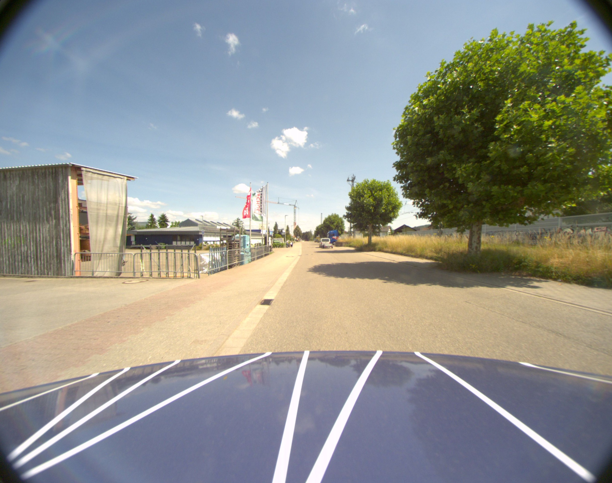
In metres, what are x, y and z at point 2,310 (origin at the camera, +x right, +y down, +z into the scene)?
(-7.64, 1.66, 5.38)

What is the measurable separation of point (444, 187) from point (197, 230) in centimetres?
4428

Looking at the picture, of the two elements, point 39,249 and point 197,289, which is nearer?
point 197,289

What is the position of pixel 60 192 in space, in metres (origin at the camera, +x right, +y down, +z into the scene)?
(-10.70, -2.23, 9.31)

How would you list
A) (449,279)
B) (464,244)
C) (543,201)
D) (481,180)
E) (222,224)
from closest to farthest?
(543,201), (481,180), (449,279), (464,244), (222,224)

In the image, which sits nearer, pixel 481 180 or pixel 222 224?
pixel 481 180

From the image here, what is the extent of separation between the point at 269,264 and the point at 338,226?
1865 inches

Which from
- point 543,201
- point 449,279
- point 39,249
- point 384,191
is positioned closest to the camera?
point 543,201

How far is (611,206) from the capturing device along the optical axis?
21.6m

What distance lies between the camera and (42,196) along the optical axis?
31.1 ft

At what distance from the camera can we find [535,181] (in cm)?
663

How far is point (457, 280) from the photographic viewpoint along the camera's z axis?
862cm

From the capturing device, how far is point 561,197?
6.72m

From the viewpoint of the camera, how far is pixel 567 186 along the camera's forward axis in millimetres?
6349

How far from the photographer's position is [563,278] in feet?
23.0

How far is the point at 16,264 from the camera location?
32.2 ft

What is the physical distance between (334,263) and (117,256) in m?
12.1

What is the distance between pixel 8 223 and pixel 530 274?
2217 centimetres

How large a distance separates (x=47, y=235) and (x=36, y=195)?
184cm

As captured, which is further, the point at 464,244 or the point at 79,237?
the point at 464,244

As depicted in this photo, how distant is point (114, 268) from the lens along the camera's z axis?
9605mm

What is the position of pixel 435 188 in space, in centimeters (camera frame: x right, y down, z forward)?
(617, -268, 1033)

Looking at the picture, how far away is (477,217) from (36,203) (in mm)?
18457
